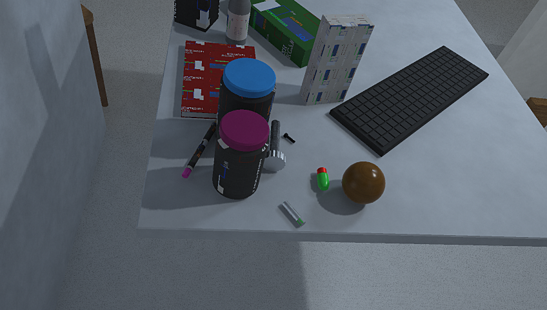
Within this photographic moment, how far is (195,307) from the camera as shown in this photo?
51.68 inches

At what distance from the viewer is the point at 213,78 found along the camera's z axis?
0.73 meters

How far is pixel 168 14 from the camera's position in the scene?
94.06 inches

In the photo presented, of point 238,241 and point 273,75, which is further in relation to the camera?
point 238,241

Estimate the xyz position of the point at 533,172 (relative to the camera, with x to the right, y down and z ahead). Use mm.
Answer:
(496, 33, 747)

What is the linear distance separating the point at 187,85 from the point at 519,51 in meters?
2.18

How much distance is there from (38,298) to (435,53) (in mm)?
1237

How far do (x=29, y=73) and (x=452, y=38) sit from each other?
1.08m

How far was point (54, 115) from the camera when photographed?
1.13 metres

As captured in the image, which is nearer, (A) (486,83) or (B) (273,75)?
(B) (273,75)

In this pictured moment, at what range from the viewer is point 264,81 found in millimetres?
558

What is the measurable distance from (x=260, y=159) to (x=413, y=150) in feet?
1.12

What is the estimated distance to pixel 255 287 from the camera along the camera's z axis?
1.39m

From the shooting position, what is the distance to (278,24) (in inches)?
33.05

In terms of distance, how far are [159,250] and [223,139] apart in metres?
1.04

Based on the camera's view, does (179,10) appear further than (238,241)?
No

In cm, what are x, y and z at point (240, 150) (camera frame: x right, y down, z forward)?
(-4.2, -0.5, 50.2)

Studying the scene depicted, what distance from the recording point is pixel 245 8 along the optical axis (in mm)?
776

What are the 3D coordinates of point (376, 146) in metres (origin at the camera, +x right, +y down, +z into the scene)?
(0.183, -0.016, 0.697)

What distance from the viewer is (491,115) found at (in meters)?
0.84

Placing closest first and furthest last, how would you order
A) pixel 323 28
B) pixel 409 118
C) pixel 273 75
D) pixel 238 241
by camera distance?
pixel 273 75, pixel 323 28, pixel 409 118, pixel 238 241

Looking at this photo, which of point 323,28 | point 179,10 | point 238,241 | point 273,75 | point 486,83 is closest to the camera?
point 273,75

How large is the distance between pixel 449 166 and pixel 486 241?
0.472ft
